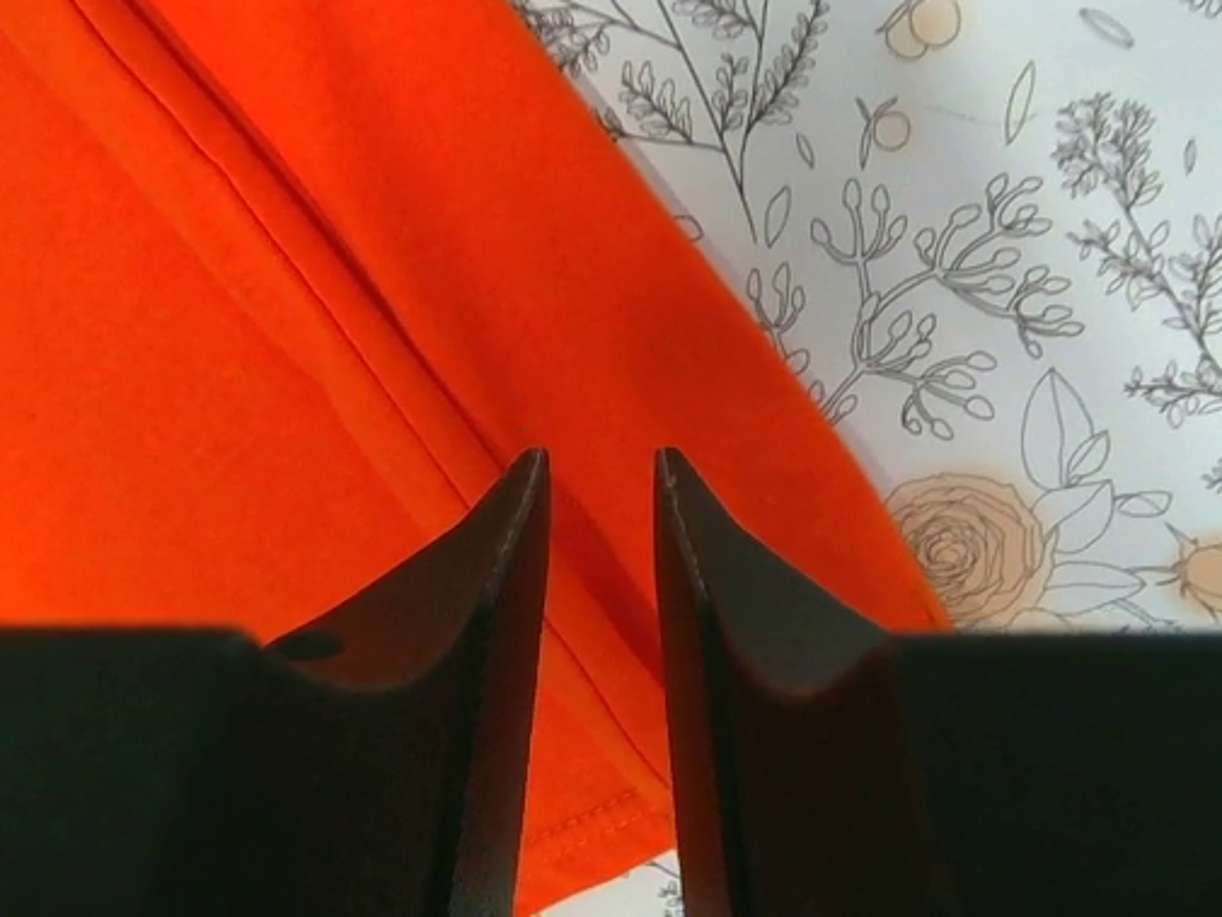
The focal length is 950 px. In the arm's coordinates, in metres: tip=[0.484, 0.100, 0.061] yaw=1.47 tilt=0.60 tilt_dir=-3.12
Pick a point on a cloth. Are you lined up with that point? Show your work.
Cloth: at (238, 238)
Going straight down, the gripper lands at: (619, 387)
Error right in the image ≈ -0.076 m
Error up in the image ≈ 0.029 m
Image right, in the arm's axes = (cos(yaw), sin(yaw)) = (cos(1.47), sin(1.47)) = (0.101, 0.995)
Image up, in the arm's axes = (-sin(yaw), cos(yaw)) = (-0.995, 0.101)
Move = error right × image right + error up × image up = -0.076 × (0.101, 0.995) + 0.029 × (-0.995, 0.101) = (-0.037, -0.073) m
Goal = tip + move = (0.484, 0.100) + (-0.037, -0.073) = (0.447, 0.027) m
Length of the move = √((-0.037)² + (-0.073)²) = 0.082 m
Lined up (within 0.02 m)? 0.082 ≥ 0.02, so no
